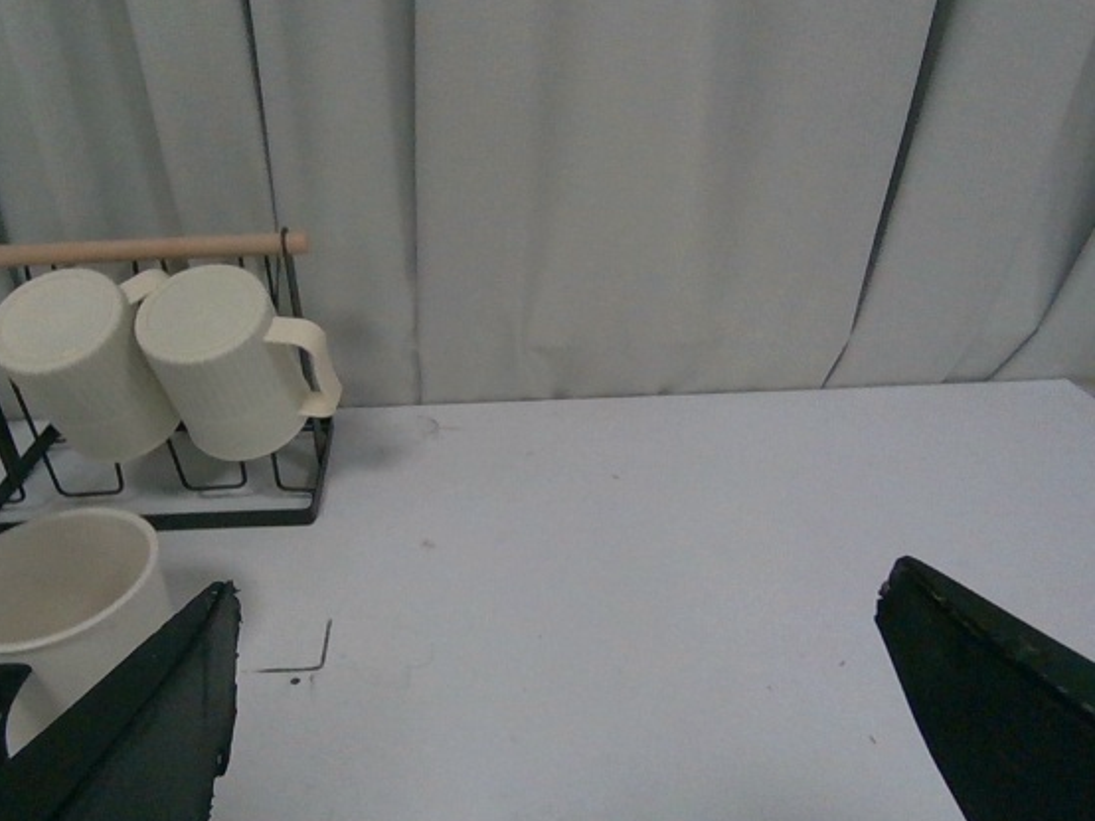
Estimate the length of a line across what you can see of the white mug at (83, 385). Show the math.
Physical size ≈ 11.4 cm
Edge pixels: (74, 270), (90, 458)
Apparent size = sqrt((90 - 74)^2 + (458 - 270)^2) = 189 px
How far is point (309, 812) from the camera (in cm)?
34.9
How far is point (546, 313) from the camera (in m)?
0.595
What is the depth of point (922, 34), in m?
0.476
